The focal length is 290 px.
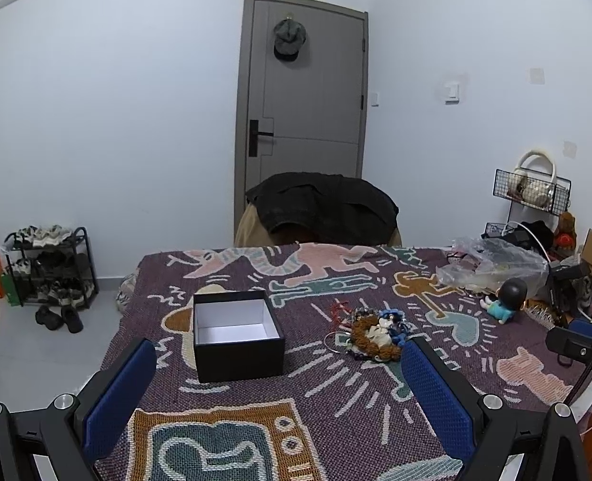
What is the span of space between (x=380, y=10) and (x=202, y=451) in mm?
2287

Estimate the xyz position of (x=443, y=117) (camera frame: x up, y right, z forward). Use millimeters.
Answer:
(601, 725, 1217)

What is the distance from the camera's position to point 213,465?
0.202 metres

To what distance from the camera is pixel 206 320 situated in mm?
404

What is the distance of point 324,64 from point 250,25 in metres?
0.556

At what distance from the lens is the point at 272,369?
1.073 feet

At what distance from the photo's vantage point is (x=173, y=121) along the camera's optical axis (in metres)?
1.571

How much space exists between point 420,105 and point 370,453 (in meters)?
1.588

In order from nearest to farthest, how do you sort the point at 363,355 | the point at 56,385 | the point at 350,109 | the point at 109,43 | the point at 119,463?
1. the point at 119,463
2. the point at 363,355
3. the point at 56,385
4. the point at 109,43
5. the point at 350,109

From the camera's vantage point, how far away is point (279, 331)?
1.090 feet

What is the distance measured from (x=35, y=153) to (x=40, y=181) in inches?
7.71

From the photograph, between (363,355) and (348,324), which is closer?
(363,355)

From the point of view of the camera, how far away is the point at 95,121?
4.572 ft

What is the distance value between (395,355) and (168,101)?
1.779 metres

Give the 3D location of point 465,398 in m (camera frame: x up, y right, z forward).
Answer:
(-0.047, 0.053, 0.069)

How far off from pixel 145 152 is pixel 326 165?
1.195m

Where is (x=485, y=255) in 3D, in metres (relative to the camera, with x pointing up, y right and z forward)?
(-0.032, 0.460, 0.603)

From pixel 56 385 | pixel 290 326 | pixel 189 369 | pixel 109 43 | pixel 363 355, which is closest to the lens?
pixel 189 369

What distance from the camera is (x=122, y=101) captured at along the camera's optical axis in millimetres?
1416

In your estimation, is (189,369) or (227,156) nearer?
(189,369)

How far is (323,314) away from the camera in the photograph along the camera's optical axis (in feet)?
1.558

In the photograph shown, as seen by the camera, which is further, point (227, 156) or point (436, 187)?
point (227, 156)

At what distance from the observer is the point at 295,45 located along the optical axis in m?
1.517
